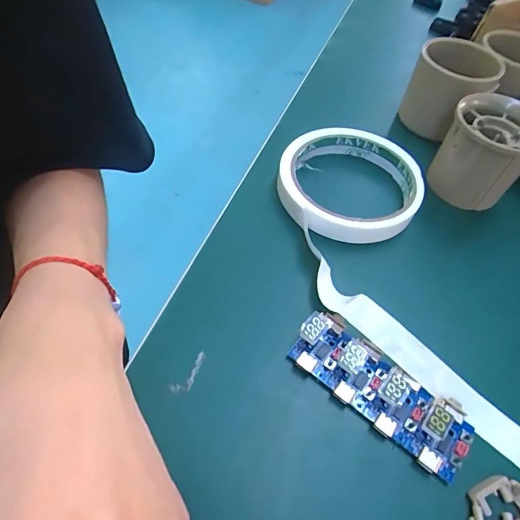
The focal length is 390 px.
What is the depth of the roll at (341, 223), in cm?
25.9
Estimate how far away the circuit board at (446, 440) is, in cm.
17.2
